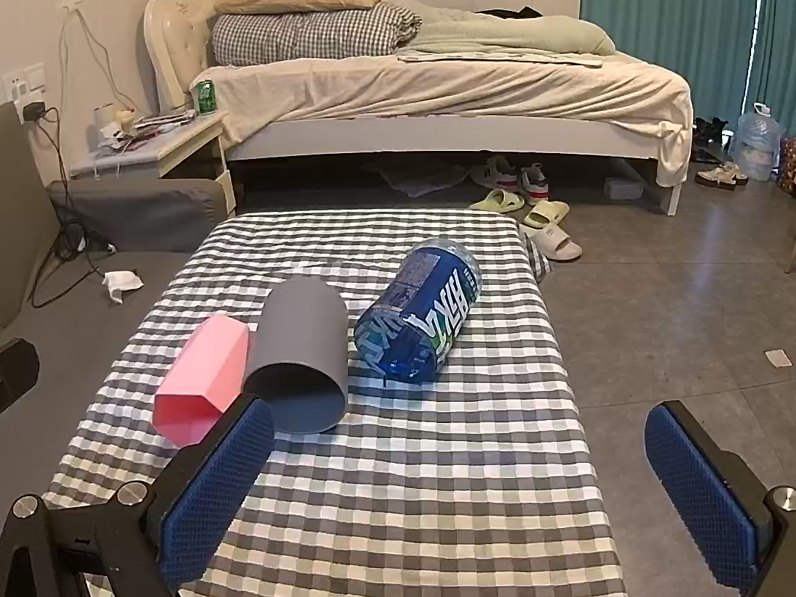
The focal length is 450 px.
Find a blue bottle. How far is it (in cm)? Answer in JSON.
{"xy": [403, 338], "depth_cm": 30.0}
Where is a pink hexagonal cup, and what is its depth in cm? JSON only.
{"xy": [201, 384], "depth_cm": 23.8}
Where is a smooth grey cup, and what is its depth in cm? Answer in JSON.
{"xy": [299, 347], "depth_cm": 26.3}
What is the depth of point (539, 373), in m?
0.336
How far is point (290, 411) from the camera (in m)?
0.283
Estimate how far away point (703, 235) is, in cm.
165.5
